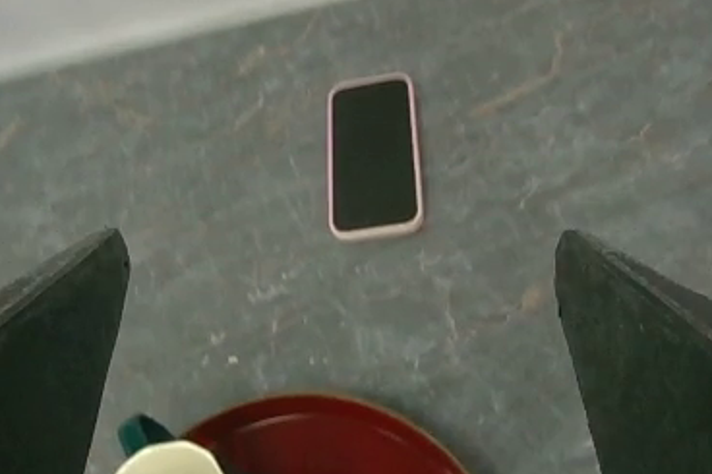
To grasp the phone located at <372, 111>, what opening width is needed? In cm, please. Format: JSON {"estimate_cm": 7.8}
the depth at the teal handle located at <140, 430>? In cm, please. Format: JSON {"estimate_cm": 46.2}
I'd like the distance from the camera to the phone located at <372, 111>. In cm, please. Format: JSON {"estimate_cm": 66.0}
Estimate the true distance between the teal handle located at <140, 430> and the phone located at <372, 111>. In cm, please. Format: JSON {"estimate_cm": 32.0}
